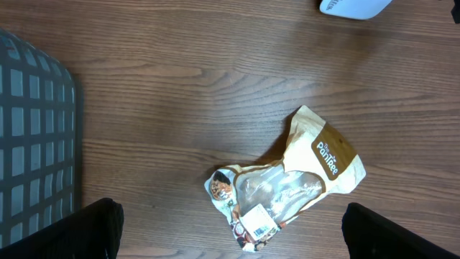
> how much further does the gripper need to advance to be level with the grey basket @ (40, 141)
Approx. 13.9 cm.
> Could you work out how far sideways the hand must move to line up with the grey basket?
Left 19.7 cm.
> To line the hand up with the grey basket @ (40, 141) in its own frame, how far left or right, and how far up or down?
Left 19.7 cm; down 4.3 cm.
